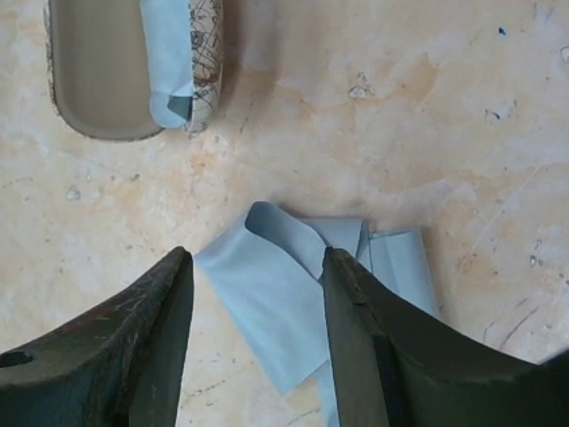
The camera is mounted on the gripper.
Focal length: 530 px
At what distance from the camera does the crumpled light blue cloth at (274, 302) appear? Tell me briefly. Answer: 23.7 centimetres from the camera.
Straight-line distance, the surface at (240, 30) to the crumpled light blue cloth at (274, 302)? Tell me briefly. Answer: About 13.1 centimetres.
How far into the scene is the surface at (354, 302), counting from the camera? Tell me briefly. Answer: 10.2 centimetres from the camera.
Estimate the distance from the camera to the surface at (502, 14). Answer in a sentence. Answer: I'd say 21.2 centimetres.
